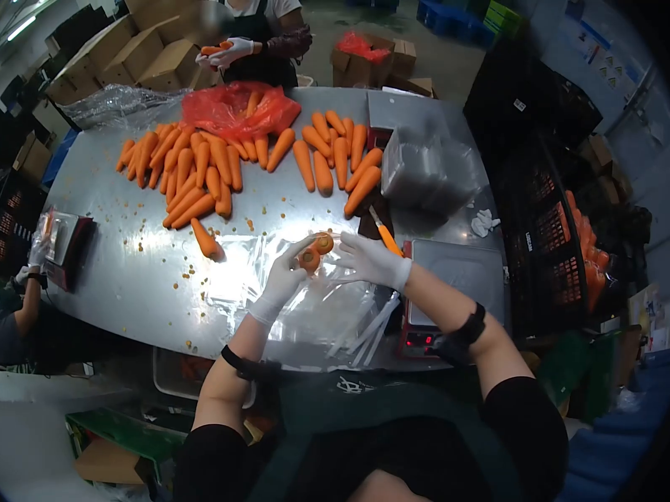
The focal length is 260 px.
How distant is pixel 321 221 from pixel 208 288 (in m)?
0.392

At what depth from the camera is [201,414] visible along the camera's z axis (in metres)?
0.308

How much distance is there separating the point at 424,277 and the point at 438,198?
422 mm

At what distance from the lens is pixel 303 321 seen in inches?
25.93

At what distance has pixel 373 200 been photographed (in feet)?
2.510

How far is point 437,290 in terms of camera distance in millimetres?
381

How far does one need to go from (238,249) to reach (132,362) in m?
1.064

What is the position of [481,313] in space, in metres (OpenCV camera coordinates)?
(0.242, 0.101, 0.366)

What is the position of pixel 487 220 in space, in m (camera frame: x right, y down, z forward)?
(0.534, -0.103, 0.780)

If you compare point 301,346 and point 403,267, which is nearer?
point 403,267

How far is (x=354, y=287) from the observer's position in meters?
0.701

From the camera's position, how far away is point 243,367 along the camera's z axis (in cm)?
38.9

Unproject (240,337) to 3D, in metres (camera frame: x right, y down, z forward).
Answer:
(-0.159, 0.149, 0.402)

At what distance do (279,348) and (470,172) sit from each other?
737mm

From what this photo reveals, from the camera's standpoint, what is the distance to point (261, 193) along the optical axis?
2.595 feet

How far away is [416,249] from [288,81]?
991 mm

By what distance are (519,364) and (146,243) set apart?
3.422 feet

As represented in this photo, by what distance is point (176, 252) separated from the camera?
27.99 inches

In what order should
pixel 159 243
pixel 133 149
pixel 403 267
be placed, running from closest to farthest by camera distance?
1. pixel 403 267
2. pixel 159 243
3. pixel 133 149

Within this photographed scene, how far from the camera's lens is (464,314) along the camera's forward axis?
1.208ft

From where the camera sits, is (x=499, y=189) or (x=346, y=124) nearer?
(x=346, y=124)

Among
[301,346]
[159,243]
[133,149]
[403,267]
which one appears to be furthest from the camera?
[133,149]

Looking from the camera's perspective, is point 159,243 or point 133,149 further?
point 133,149
